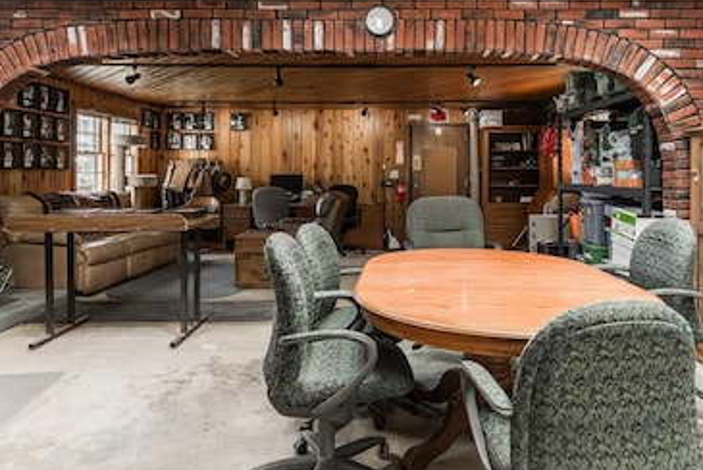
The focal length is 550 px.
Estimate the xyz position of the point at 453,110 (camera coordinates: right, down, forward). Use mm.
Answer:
(1754, -2120, 9065)

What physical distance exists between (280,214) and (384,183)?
2505 millimetres

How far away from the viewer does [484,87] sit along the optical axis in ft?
24.4

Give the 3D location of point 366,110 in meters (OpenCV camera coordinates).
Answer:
(0.29, -2.08, 9.01)

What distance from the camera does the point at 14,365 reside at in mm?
3935

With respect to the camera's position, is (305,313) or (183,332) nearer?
(305,313)

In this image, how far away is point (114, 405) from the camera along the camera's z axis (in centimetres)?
323

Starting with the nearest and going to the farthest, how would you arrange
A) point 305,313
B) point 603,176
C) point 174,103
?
point 305,313 < point 603,176 < point 174,103

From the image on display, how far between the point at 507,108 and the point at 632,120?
483 centimetres

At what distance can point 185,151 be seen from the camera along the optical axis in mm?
9710

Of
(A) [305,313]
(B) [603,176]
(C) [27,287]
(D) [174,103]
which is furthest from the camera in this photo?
(D) [174,103]

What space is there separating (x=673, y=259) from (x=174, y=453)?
2471 mm

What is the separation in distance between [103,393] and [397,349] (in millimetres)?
1979

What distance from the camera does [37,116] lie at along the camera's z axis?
22.3 feet

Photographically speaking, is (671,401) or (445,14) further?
(445,14)

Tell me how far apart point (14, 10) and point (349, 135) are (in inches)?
229

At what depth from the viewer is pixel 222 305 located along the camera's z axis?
18.2 ft

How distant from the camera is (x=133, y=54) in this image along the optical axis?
416 cm

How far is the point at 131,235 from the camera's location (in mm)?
6658

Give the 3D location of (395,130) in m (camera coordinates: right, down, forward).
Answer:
(0.79, -1.81, 9.25)

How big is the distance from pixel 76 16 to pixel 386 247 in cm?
599

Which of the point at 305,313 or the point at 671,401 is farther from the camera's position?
the point at 305,313

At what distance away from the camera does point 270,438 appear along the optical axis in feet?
9.13
